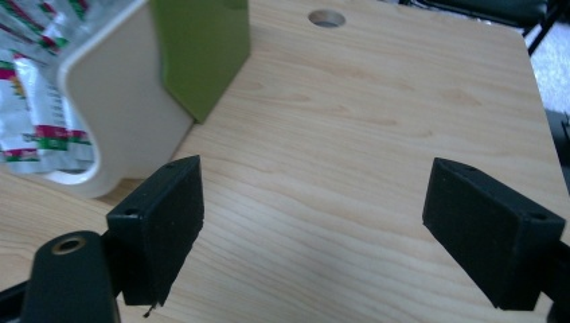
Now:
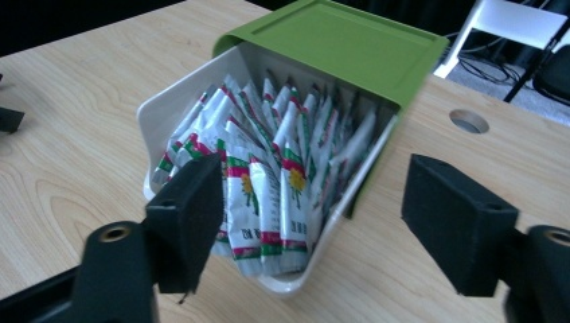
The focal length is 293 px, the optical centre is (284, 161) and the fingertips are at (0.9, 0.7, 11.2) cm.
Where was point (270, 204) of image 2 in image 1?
[48, 100]
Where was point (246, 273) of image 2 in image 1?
[23, 172]
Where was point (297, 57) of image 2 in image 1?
out of view
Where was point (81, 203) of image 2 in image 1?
out of view
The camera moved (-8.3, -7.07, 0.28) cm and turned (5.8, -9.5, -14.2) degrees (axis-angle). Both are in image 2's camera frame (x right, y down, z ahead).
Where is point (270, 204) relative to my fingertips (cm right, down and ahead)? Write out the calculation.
In image 1: (48, 100)
Lens distortion: small
Corrected for the turn = (48, 100) rotated by (-5.8, 9.5, 14.2) degrees = (138, 91)
Shift in x = 138 - 270 = -132 px
Pixels from centre = 138 - 284 = -146 px
Depth = (focal length · move right - pixels from centre · move ahead) / shift = (293 · (-8.3) - (-146) · 0.28) / (-132) = (-2431.9 - (-40.88)) / (-132) = -2391.02 / (-132) = 18.1 cm
Right of the camera = (x - centre x) · depth / focal length = (270 - 284) · 18.1 / 293 = -0.9 cm
Down from the camera = (y - centre y) · depth / focal length = (204 - 161) · 18.1 / 293 = 2.7 cm
Offset = (right, down, depth) - fingertips = (-0.9, 2.7, 18.1) - (0.9, 0.7, 11.2) = (-1.8, 2.0, 6.9) cm
Between the fingers? no
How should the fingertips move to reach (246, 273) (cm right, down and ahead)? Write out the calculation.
In image 1: (23, 172)
Lens distortion: small
Corrected for the turn = (23, 172) rotated by (-5.8, 9.5, 14.2) degrees = (101, 147)
Shift in x = 101 - 246 = -145 px
Pixels from centre = 101 - 284 = -183 px
Depth = (focal length · move right - pixels from centre · move ahead) / shift = (293 · (-8.3) - (-183) · 0.28) / (-145) = (-2431.9 - (-51.24)) / (-145) = -2380.66 / (-145) = 16.4 cm
Right of the camera = (x - centre x) · depth / focal length = (246 - 284) · 16.4 / 293 = -2.1 cm
Down from the camera = (y - centre y) · depth / focal length = (273 - 161) · 16.4 / 293 = 6.3 cm
Offset = (right, down, depth) - fingertips = (-2.1, 6.3, 16.4) - (0.9, 0.7, 11.2) = (-3.0, 5.6, 5.2) cm
Between the fingers? no
